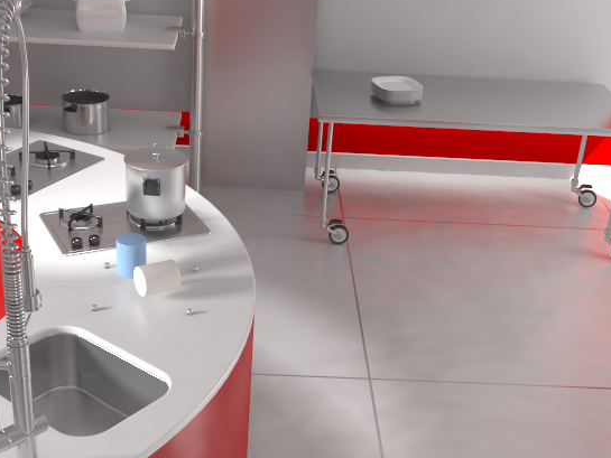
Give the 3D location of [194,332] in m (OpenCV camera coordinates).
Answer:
(-0.28, 0.26, 2.48)

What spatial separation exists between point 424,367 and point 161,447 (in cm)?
207

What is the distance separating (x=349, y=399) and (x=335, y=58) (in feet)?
7.14

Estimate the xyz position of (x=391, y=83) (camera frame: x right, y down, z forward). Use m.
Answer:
(0.42, -0.71, 4.95)

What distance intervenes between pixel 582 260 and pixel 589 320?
61 cm

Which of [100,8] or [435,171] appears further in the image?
[435,171]

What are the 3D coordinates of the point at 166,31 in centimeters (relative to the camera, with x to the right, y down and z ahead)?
(-67, -95, 485)

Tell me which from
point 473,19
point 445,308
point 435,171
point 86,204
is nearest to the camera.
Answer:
point 86,204

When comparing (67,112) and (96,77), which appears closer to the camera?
(67,112)

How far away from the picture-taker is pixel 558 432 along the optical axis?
12.1 feet

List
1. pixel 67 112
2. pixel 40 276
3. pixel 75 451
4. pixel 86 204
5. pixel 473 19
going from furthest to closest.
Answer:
pixel 473 19, pixel 67 112, pixel 86 204, pixel 40 276, pixel 75 451

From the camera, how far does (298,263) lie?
4.76m

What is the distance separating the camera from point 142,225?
297 cm

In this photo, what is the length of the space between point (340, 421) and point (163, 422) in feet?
5.23

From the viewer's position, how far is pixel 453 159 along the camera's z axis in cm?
589

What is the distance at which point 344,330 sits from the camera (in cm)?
423

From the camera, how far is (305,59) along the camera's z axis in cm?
523

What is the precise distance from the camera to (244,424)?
8.75 ft

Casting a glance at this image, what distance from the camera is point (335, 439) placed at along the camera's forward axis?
3547 mm

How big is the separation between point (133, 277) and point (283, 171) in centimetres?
295

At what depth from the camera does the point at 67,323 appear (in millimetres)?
2482

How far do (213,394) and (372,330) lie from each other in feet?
6.67

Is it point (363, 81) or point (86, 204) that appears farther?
point (363, 81)
